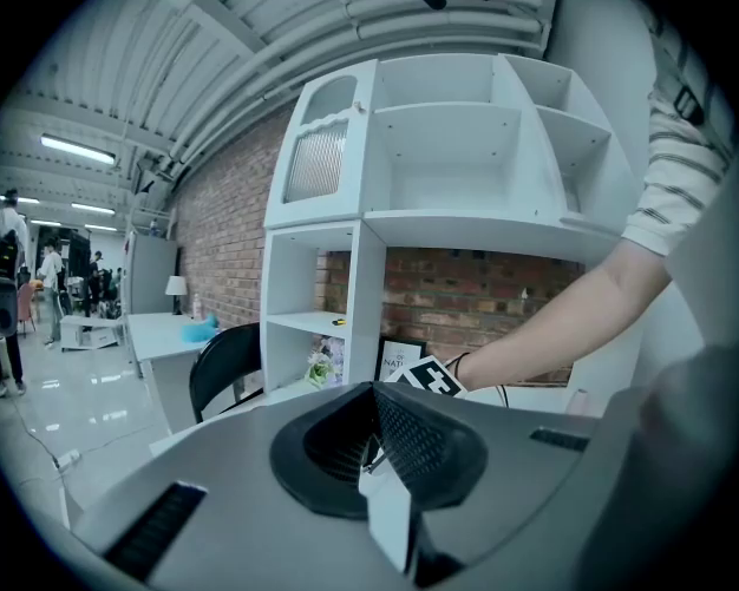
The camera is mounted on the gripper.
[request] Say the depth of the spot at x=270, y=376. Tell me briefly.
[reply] 0.484 m or so.
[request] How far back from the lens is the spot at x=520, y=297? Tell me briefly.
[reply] The depth is 0.502 m.
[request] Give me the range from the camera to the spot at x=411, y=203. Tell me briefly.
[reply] Looks like 0.563 m.
